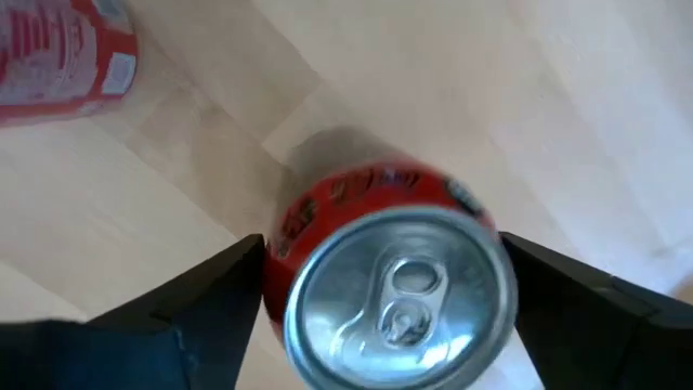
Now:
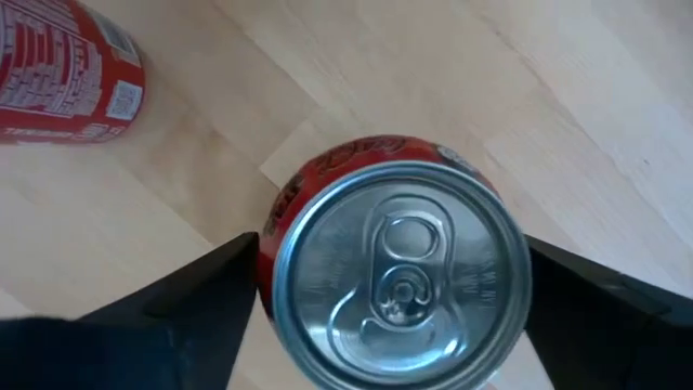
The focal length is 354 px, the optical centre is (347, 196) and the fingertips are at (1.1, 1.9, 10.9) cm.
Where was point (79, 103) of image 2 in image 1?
[76, 84]
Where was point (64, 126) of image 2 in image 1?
[62, 109]
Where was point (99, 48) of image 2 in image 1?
[91, 20]
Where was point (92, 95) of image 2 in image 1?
[88, 74]
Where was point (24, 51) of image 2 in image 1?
[20, 40]
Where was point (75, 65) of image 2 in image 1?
[70, 45]
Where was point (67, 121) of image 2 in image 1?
[65, 105]
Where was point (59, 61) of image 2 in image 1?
[54, 44]
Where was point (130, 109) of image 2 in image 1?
[125, 82]
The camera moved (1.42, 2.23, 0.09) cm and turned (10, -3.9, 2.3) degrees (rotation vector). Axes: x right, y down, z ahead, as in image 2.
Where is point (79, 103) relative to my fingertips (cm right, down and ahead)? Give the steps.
Same point in image 1: (76, 84)
Lens distortion: small
Corrected for the turn = (76, 84) rotated by (-10, 3.9, -2.3) degrees = (118, 162)
Shift in y = 162 − 103 = 59 px
Pixels from centre = 162 − 196 = -34 px
Depth = (focal length × move down − pixels from centre × move ahead) ÷ shift = (354 × 2.23 − (-34) × 0.09) ÷ 59 = (789.42 − (-3.06)) ÷ 59 = 792.48 ÷ 59 = 13.4 cm
Right of the camera ≈ -10.3 cm
Down from the camera ≈ -3.5 cm
Offset = (right, down, depth) − fingertips = (-10.3, -3.5, 13.4) − (1.1, 1.9, 10.9) = (-11.4, -5.4, 2.5) cm
Is that point where the fingertips would close? no
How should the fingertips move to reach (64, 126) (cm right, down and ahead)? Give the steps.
Same point in image 1: (62, 109)
Lens distortion: small
Corrected for the turn = (62, 109) rotated by (-10, 3.9, -2.3) degrees = (104, 185)
Shift in y = 185 − 126 = 59 px
Pixels from centre = 185 − 196 = -11 px
Depth = (focal length × move down − pixels from centre × move ahead) ÷ shift = (354 × 2.23 − (-11) × 0.09) ÷ 59 = (789.42 − (-0.99)) ÷ 59 = 790.41 ÷ 59 = 13.4 cm
Right of the camera = (x − centre x) × depth ÷ focal length = (64 − 347) × 13.4 ÷ 354 = -10.7 cm
Down from the camera = (y − centre y) × depth ÷ focal length = (126 − 196) × 13.4 ÷ 354 = -2.6 cm
Offset = (right, down, depth) − fingertips = (-10.7, -2.6, 13.4) − (1.1, 1.9, 10.9) = (-11.8, -4.5, 2.5) cm
Is that point where the fingertips would close? no
